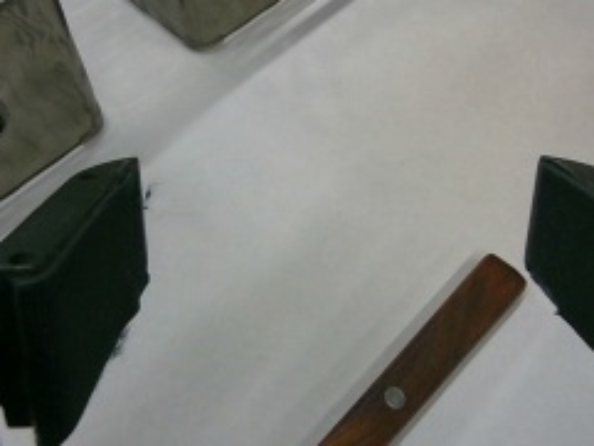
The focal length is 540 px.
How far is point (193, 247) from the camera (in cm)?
19.1
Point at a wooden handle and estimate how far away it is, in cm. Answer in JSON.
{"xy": [467, 316], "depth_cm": 17.1}
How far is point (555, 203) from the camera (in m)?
0.09
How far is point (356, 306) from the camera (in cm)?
18.0
